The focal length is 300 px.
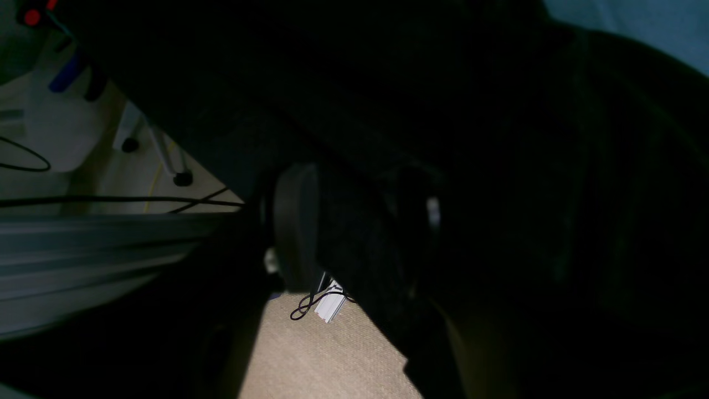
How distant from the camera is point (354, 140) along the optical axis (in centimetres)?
18.1

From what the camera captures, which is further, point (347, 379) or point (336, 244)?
point (347, 379)

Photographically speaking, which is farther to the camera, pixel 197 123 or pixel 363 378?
pixel 363 378

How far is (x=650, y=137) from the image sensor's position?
136mm

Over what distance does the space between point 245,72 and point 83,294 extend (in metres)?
0.186

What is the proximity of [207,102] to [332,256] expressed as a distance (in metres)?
0.155

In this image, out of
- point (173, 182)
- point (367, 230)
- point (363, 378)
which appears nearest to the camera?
point (367, 230)

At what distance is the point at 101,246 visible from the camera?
8.54 inches

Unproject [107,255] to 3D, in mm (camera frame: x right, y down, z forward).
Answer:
(-179, 40, 218)

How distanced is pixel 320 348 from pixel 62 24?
1.022 m

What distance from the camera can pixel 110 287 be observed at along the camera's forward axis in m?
0.212

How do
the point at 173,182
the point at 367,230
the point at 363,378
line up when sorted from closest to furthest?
the point at 367,230
the point at 363,378
the point at 173,182

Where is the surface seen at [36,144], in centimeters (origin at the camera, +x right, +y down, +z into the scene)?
(-100.5, -17.6, 94.1)

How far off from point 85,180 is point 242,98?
6.222ft

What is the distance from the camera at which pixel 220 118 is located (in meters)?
0.226

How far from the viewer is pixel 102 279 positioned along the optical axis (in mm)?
210

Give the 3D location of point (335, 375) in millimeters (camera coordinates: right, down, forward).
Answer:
(-68, 593, 1024)

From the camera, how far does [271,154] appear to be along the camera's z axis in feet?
0.680

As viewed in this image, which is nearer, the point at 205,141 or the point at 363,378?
the point at 205,141

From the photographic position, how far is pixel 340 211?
18.3 cm

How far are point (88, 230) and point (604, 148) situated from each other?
32.2 cm

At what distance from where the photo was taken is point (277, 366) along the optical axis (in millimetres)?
1108
